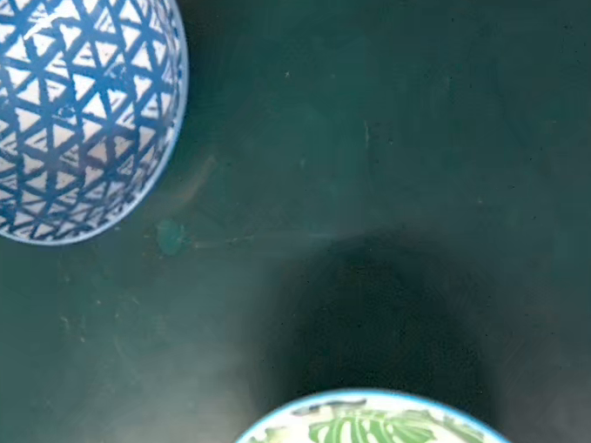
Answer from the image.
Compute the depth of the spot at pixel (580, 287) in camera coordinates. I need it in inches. The depth is 10.1 inches.
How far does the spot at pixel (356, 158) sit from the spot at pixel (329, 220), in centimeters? They're about 2.5 centimeters apart.
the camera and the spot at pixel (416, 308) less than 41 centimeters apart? Yes.
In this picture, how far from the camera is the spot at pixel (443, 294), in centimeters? Its depth is about 26.0 centimeters.
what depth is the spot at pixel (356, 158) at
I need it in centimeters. It's about 25.7 centimeters away.
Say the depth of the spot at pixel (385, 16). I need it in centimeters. Its depth is about 25.2 centimeters.
